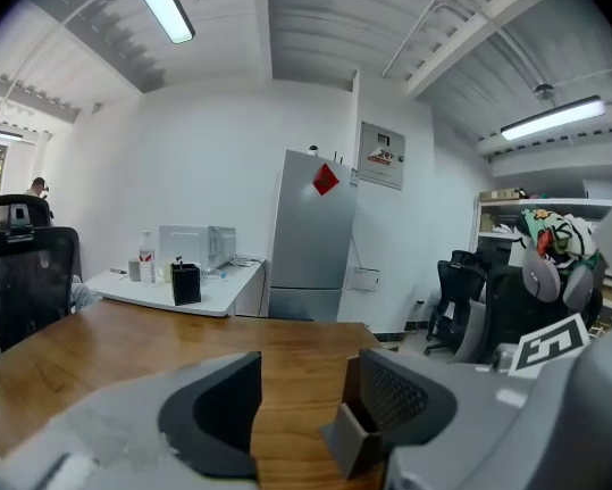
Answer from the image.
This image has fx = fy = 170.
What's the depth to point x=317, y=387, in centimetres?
26.2 cm.
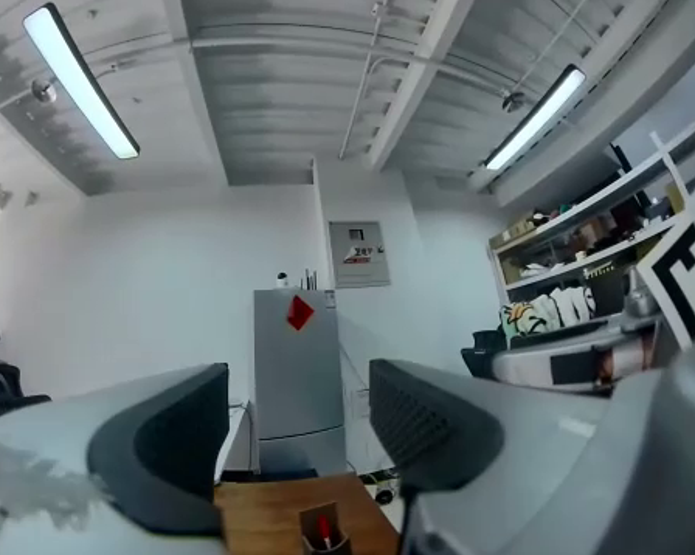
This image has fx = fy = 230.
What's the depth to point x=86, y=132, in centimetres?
95.4 cm.
